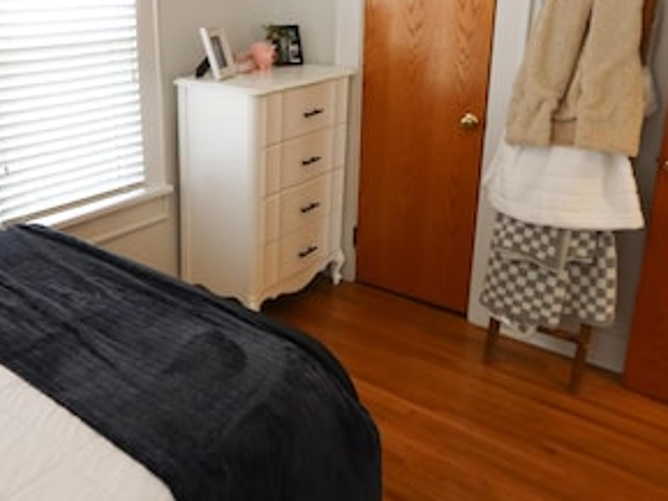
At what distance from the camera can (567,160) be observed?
2.49 meters

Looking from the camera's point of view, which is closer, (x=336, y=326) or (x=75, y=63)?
(x=75, y=63)

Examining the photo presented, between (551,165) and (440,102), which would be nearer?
(551,165)

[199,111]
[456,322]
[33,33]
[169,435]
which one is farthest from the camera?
[456,322]

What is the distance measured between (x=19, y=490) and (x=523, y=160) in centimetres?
206

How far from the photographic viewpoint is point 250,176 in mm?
2663

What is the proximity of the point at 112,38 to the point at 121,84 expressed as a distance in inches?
7.6

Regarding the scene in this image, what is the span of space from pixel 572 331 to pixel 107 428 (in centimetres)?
221

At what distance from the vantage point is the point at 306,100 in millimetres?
2842

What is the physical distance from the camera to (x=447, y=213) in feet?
10.3

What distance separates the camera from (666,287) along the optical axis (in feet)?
8.62

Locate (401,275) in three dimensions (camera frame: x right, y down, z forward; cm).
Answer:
(30, 11, 338)

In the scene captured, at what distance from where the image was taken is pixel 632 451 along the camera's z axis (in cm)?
249

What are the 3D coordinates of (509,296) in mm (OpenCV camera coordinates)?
(645, 159, 2715)

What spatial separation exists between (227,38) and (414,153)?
1.03 meters

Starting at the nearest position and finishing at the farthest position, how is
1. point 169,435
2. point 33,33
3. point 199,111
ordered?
point 169,435, point 33,33, point 199,111

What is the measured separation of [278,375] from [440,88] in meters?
1.89

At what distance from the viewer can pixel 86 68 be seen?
7.90ft

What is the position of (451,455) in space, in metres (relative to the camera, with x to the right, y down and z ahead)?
(0.36, 0.66, 2.37)

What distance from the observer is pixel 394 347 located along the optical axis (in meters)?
2.99

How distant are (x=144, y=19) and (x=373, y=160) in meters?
1.28

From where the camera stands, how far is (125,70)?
257cm

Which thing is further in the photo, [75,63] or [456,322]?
[456,322]
